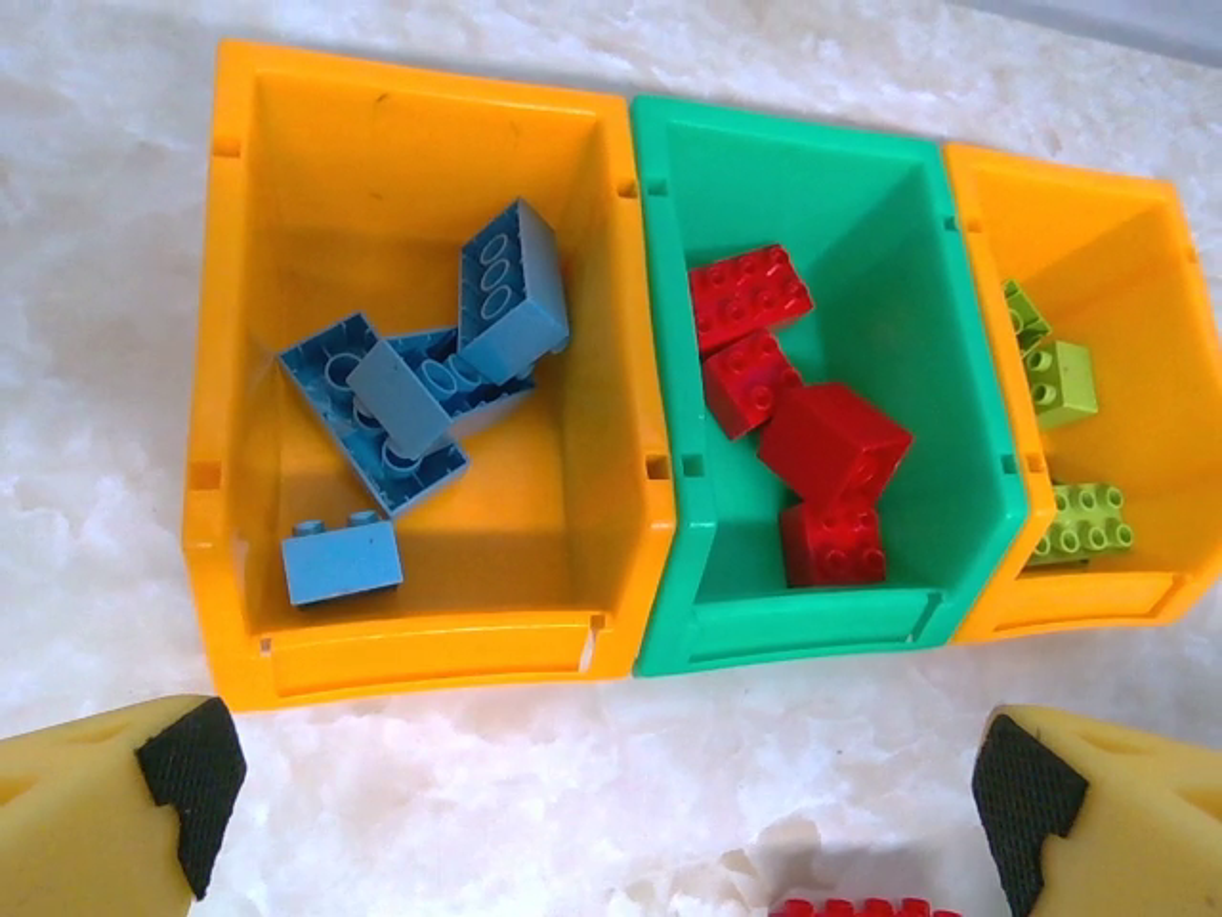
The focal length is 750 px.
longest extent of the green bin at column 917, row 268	183 mm.
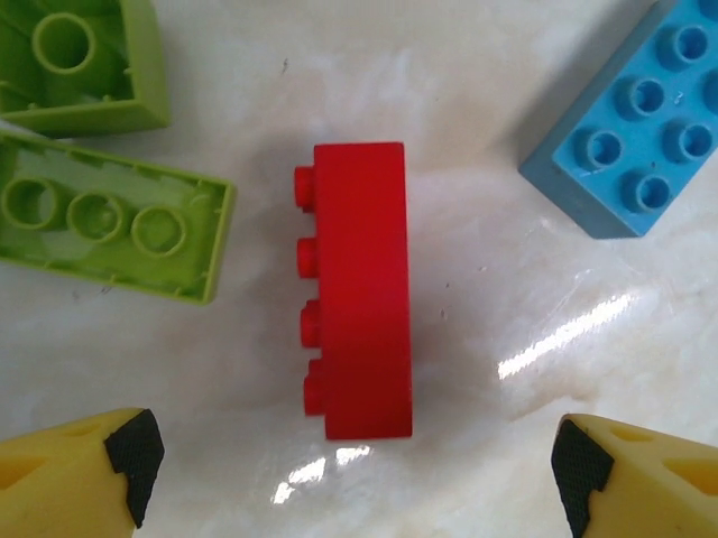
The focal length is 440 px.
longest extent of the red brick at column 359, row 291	63 mm.
